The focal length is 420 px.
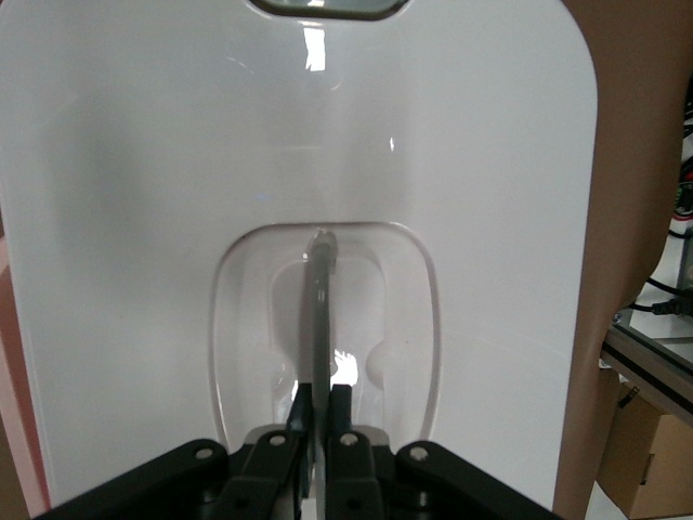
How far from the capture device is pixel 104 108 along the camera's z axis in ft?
0.45

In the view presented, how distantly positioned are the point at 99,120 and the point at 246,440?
4.43 inches

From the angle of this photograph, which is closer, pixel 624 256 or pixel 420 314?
pixel 420 314

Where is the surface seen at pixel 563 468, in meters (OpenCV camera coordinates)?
(0.294, 0.280, 0.572)

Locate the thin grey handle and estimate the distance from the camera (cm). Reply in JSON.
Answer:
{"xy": [321, 314], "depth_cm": 15.0}

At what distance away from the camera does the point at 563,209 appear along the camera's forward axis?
0.555ft

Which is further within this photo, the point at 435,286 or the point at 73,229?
the point at 435,286

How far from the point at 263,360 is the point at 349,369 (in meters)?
0.04

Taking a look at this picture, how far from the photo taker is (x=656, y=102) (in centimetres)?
42.4

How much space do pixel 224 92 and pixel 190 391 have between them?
0.11 meters

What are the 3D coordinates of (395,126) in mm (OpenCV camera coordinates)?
(17, -51, 155)

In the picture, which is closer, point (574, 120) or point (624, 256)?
point (574, 120)

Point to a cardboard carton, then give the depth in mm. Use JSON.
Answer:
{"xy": [644, 455], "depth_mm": 516}

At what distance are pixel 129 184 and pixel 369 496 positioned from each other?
12.3cm

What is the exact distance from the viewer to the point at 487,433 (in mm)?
189

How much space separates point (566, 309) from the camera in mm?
179

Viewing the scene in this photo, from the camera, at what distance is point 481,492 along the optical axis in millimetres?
95

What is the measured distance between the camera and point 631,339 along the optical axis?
18.35 inches

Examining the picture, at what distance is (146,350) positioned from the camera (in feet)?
0.51
